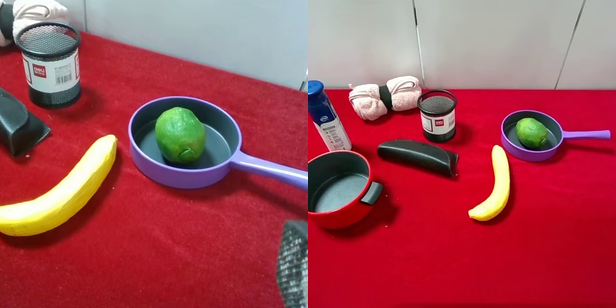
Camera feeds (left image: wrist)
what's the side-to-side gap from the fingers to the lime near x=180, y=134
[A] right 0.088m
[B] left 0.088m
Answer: [A] right 0.088m
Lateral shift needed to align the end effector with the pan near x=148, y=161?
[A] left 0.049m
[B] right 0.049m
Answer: [B] right 0.049m
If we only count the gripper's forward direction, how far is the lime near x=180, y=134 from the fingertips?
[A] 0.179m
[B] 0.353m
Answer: [B] 0.353m
